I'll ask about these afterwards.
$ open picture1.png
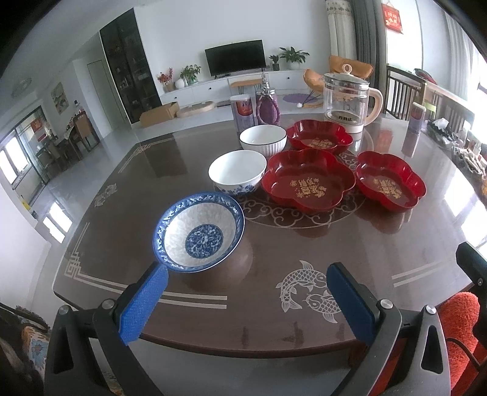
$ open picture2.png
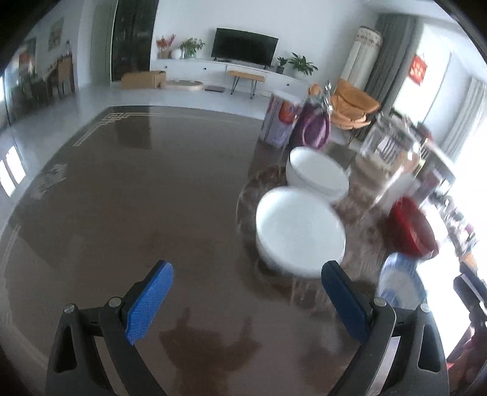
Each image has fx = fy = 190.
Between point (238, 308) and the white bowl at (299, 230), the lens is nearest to point (238, 308).
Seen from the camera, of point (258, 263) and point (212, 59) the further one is point (212, 59).
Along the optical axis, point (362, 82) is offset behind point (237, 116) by 1317 millimeters.
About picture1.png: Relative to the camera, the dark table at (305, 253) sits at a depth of 273 millimeters.
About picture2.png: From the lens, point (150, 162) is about 292 millimeters away.
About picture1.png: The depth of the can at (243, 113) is 508 millimeters.
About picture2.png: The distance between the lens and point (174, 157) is 314 millimeters.
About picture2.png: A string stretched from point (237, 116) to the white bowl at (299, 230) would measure 387 millimeters.
